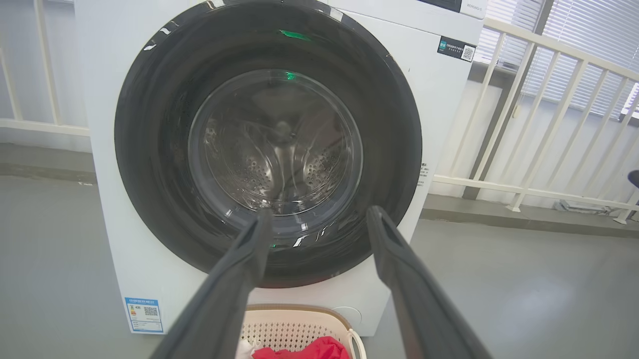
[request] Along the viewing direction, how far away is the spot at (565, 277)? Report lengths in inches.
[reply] 43.8 in.
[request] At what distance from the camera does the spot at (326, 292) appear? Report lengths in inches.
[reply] 21.9 in.
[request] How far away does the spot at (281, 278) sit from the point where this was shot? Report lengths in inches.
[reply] 18.8 in.
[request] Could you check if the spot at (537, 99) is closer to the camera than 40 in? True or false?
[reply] False.
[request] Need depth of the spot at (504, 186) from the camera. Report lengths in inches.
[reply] 64.9 in.
